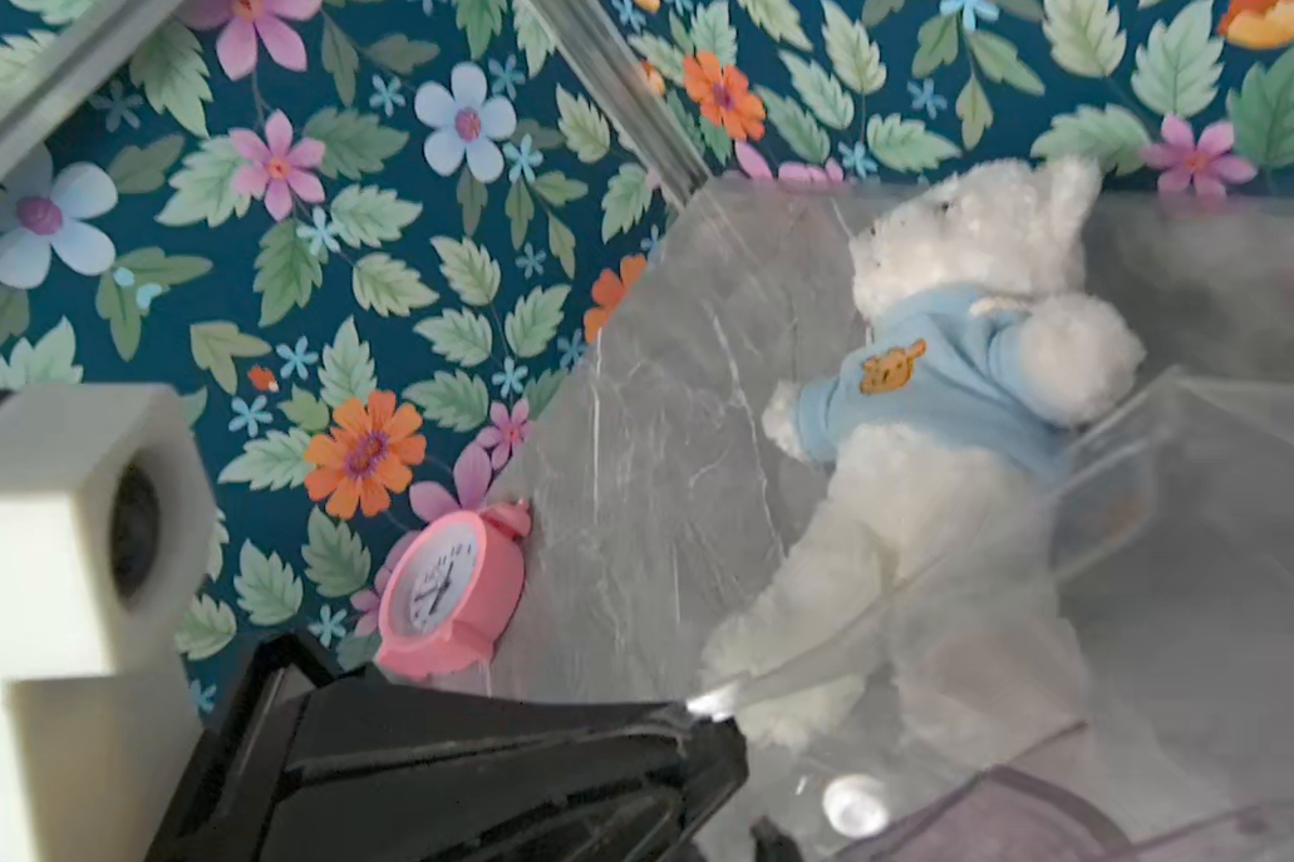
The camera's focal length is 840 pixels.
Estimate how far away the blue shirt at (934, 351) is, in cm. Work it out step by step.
True span ≈ 7.4 cm
Edge pixels: (930, 436), (938, 288)
Span in pixels = √((938 − 930)² + (436 − 288)²) = 148 px
Depth = focal length × true span ÷ span in pixels = 840 × 7.4 ÷ 148 = 42.0 cm
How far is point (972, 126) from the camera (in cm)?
57.3
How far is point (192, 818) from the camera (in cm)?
15.5
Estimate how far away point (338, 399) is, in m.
0.697
